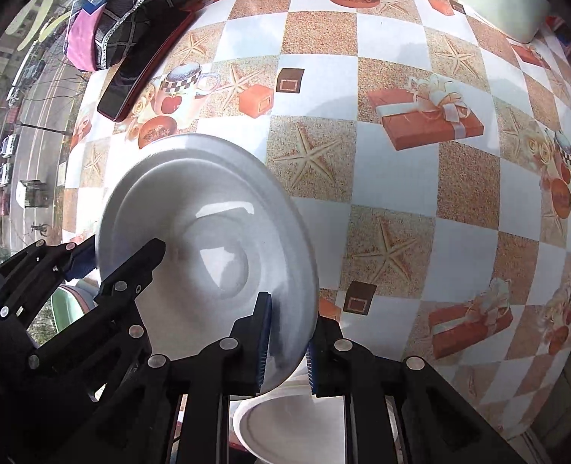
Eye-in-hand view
Is pixel column 393, row 152 out past 10 inches from the camera? Return a boolean.

False

What depth would a depth sensor at the camera report for pixel column 314, row 108 (inches)? Leave out the unit.

5.6

Depth order question: does pixel column 332, row 437 come after pixel column 167, row 345 going away from the camera? Return a boolean.

True

Pixel column 140, row 194 nearer to the lens than pixel column 262, row 348? Return a boolean.

False

